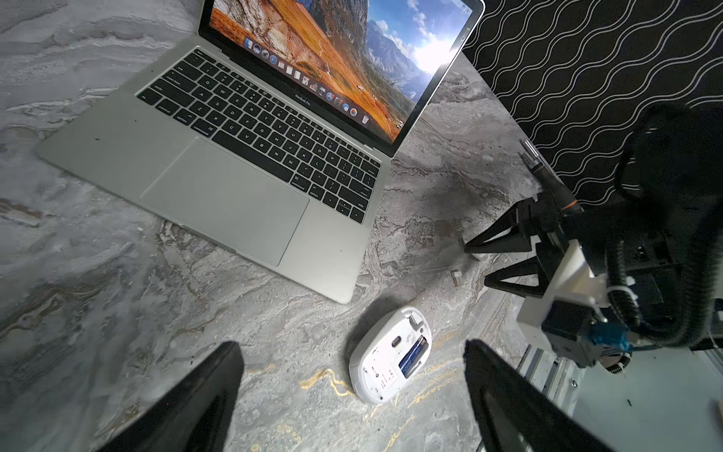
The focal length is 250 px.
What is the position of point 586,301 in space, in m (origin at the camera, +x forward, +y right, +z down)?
(0.188, 0.172, 0.061)

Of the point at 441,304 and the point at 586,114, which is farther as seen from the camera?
the point at 586,114

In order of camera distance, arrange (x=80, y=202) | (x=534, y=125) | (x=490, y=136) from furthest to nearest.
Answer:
(x=534, y=125), (x=490, y=136), (x=80, y=202)

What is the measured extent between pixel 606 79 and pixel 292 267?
718 mm

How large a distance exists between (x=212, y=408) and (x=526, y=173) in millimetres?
639

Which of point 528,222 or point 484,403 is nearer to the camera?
point 484,403

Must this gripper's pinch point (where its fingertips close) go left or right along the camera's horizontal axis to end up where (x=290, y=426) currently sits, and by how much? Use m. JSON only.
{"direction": "left", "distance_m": 0.056}

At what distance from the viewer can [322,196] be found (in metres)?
0.310

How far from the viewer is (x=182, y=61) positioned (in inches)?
11.86

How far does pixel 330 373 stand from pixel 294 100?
0.314 m

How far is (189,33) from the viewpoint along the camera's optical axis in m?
0.330

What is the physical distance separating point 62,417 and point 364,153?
35.6 cm

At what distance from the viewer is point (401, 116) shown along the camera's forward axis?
356 millimetres

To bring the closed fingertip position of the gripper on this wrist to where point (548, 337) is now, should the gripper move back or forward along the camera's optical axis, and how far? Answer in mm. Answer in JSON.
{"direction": "forward", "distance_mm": 98}

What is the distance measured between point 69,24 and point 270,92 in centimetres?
21.0

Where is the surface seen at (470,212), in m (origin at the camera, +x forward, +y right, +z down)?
(0.421, 0.191, -0.002)

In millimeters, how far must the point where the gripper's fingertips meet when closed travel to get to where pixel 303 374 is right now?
174

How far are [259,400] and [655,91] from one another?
797 millimetres

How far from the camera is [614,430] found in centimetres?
36.7

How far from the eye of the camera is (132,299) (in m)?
0.207

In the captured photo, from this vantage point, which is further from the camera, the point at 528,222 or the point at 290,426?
the point at 528,222

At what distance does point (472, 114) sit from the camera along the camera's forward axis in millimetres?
552

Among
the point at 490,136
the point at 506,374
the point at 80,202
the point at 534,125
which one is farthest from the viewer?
the point at 534,125

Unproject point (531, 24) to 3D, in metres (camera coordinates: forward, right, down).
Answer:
(0.586, 0.410, -0.412)

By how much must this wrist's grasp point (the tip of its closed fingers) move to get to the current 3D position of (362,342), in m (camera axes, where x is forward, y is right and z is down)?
(0.156, 0.007, 0.070)

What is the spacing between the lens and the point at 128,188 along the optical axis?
0.764 feet

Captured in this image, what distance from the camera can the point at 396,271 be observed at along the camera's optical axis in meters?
0.319
